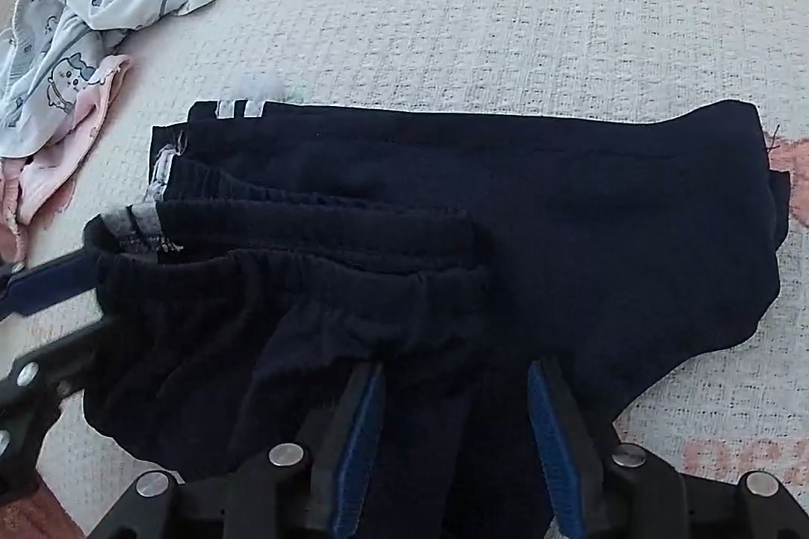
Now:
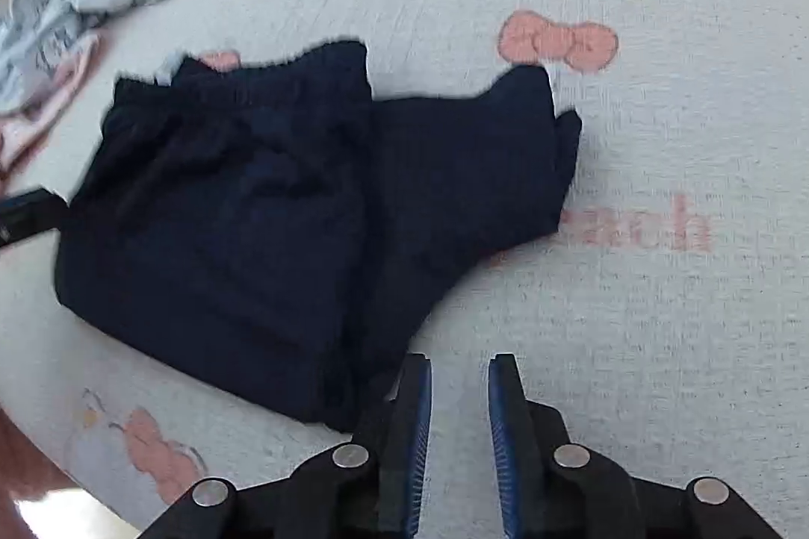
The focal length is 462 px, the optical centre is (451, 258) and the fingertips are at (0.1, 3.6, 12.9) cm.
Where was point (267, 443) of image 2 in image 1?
out of view
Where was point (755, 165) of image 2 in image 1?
out of view
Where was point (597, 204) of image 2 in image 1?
[807, 433]
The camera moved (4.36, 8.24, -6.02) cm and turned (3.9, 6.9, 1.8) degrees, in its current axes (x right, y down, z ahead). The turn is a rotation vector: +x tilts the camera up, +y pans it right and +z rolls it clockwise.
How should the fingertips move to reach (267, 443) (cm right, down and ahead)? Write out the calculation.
Same point in image 1: out of view, so can't triangulate
Depth ≈ 16.8 cm
Right of the camera ≈ -7.6 cm
Down from the camera ≈ 7.6 cm
Offset = (right, down, depth) - fingertips = (-7.6, 7.6, 16.8) - (0.1, 3.6, 12.9) = (-7.7, 4.0, 3.9) cm
Between the fingers? no
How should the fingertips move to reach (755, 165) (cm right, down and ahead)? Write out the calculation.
Same point in image 1: out of view, so can't triangulate
Depth ≈ 16.8 cm
Right of the camera ≈ 13.4 cm
Down from the camera ≈ -4.1 cm
Offset = (right, down, depth) - fingertips = (13.4, -4.1, 16.8) - (0.1, 3.6, 12.9) = (13.3, -7.7, 3.9) cm
Between the fingers? no
